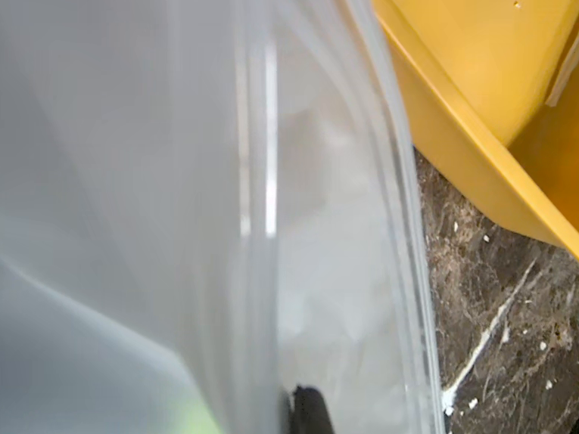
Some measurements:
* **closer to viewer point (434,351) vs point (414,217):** point (414,217)
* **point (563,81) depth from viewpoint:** 30.8 centimetres
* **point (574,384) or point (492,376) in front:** point (492,376)
